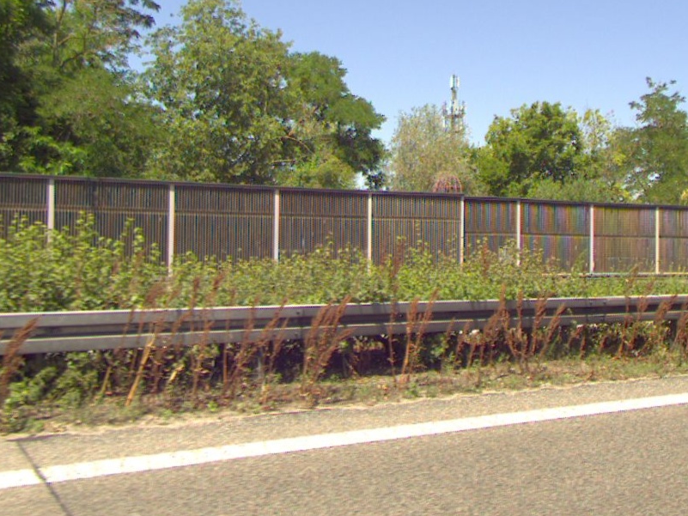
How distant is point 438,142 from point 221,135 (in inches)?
394

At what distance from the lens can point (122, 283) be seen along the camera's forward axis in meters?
7.90

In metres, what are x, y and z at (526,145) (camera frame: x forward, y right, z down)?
(43.63, 9.44, -5.60)

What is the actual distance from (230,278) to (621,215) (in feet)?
115

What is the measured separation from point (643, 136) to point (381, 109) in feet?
92.6

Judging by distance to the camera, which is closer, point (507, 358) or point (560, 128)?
point (507, 358)

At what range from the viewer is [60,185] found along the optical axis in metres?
27.1

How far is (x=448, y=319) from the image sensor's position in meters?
8.65

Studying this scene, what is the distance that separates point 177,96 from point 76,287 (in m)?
27.2

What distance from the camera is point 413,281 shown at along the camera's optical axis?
28.9 ft

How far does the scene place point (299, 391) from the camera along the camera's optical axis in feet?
22.8

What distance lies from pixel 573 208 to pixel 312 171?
13353mm

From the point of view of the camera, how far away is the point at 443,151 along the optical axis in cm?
3782

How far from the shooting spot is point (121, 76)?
33.7 metres

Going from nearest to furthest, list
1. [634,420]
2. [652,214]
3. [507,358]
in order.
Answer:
[634,420]
[507,358]
[652,214]

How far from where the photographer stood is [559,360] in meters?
9.08

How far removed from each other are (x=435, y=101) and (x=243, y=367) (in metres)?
35.6

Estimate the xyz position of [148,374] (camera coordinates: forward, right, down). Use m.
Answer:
(6.64, -1.53, 0.87)

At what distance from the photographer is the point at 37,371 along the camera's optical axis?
7.68 meters

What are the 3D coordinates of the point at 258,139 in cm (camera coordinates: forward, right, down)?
(3313, -338, -450)

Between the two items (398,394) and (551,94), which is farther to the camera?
(551,94)

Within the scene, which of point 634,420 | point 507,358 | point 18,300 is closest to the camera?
point 634,420

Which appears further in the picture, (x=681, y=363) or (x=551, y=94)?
(x=551, y=94)
